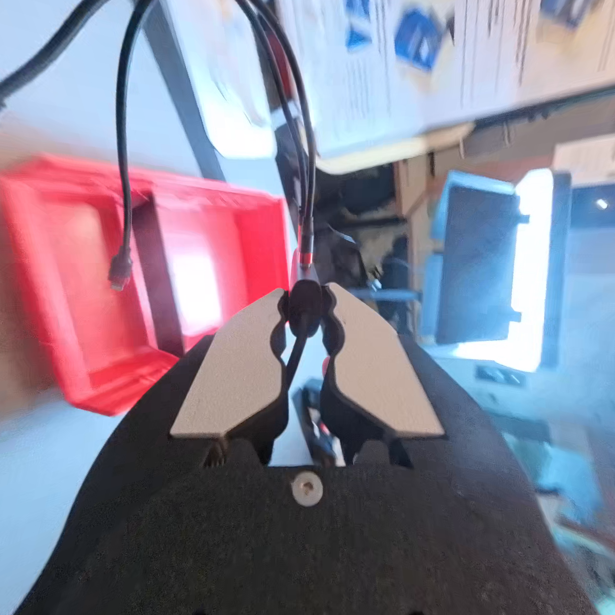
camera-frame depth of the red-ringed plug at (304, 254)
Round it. Approximately 13 centimeters.
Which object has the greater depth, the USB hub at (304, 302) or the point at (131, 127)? The point at (131, 127).
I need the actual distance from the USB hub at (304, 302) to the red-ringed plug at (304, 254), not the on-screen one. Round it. Approximately 3 centimeters.
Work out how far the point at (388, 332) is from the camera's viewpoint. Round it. Approximately 10 centimeters.
